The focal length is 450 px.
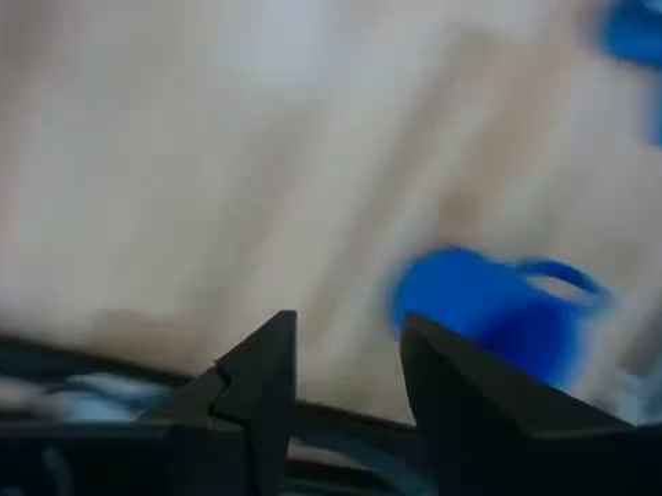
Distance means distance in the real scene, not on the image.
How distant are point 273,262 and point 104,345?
120mm

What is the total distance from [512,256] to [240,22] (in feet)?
0.815

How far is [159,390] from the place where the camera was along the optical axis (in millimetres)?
278

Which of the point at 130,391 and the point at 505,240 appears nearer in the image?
the point at 130,391

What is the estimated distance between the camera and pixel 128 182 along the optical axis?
0.808 feet

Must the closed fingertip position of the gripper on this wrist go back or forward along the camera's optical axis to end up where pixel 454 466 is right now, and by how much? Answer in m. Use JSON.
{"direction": "back", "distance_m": 0.032}

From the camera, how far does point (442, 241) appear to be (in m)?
0.320

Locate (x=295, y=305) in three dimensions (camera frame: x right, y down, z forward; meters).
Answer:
(-0.024, 0.039, 0.306)

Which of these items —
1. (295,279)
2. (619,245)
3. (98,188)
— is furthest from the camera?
(619,245)

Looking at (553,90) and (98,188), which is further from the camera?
(553,90)

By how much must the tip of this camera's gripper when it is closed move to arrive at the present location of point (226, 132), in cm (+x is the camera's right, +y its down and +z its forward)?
(-6.4, -8.6, 14.2)

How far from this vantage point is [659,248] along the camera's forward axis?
1.256 ft

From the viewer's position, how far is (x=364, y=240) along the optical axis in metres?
0.302

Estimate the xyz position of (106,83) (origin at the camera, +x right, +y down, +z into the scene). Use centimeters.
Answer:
(-11.7, -8.6, 22.6)

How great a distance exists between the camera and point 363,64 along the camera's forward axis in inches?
10.25

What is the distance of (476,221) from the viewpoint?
322 millimetres

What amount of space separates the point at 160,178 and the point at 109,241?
49 millimetres

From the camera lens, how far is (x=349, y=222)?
29.4cm

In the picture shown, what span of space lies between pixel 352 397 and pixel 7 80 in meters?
0.301

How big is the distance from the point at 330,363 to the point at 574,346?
0.160 m

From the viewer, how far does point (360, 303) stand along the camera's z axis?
320 millimetres

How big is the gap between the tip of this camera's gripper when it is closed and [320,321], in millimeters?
209

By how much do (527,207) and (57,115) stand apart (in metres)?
0.306

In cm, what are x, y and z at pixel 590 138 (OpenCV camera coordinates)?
(18.3, -7.7, 32.3)

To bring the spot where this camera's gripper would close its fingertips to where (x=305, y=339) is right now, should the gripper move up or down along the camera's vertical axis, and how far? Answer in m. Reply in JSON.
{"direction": "down", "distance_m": 0.045}

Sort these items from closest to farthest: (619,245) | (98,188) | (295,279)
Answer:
(98,188) < (295,279) < (619,245)

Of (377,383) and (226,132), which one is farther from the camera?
(377,383)
